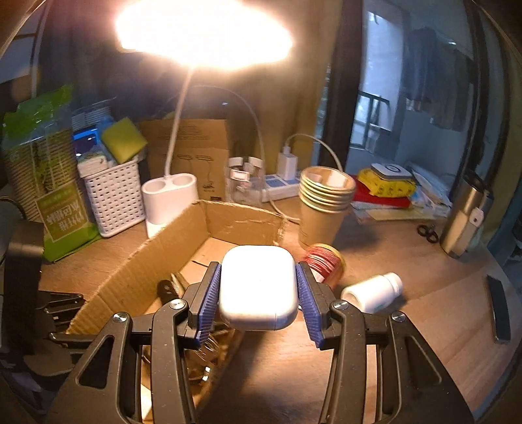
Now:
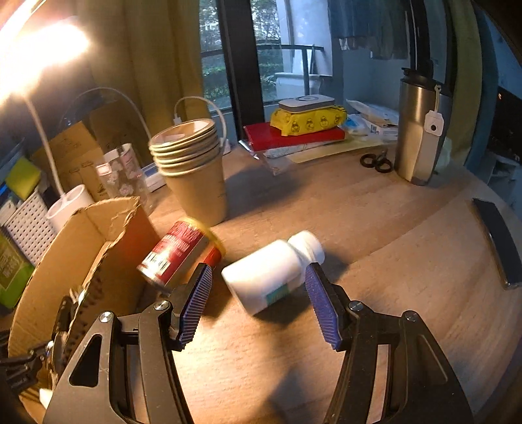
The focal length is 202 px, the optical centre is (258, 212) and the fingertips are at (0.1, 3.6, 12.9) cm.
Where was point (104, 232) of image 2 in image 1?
[214, 229]
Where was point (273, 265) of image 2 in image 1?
[380, 290]
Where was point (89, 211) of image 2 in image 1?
[209, 206]
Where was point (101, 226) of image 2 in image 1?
[214, 223]
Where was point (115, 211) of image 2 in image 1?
[245, 217]
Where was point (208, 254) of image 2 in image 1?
[338, 275]
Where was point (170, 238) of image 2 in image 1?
[319, 258]
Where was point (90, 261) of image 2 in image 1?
[190, 253]
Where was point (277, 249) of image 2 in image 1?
[380, 282]
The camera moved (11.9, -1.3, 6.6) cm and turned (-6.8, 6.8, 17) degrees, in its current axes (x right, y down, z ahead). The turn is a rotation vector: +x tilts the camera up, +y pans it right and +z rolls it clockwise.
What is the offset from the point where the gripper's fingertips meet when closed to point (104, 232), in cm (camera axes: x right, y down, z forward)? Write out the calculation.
Match in image 1: (214, 229)
Lens distortion: too large to triangulate
Depth by eye: about 21.5 cm
Right of the camera: about -20.9 cm
Down from the camera: about 2.7 cm
Offset = (right, down, depth) - fingertips = (-20.9, 2.7, 21.5) - (0.1, 3.6, 12.9) = (-21.0, -0.9, 8.6) cm
Would the fingertips close on that exact spot? no
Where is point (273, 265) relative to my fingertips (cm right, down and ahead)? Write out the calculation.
Match in image 1: (380, 290)
Lens distortion: too large to triangulate
Depth by eye: about 13.8 cm
Right of the camera = (x - centre x) * depth / focal length = (273 - 258) * 13.8 / 202 = 1.0 cm
Down from the camera = (y - centre y) * depth / focal length = (265 - 212) * 13.8 / 202 = 3.6 cm
Offset = (right, down, depth) - fingertips = (1.0, 3.6, 13.8) - (0.1, 3.6, 12.9) = (0.9, 0.0, 0.9) cm
Would the fingertips close on that exact spot? maybe
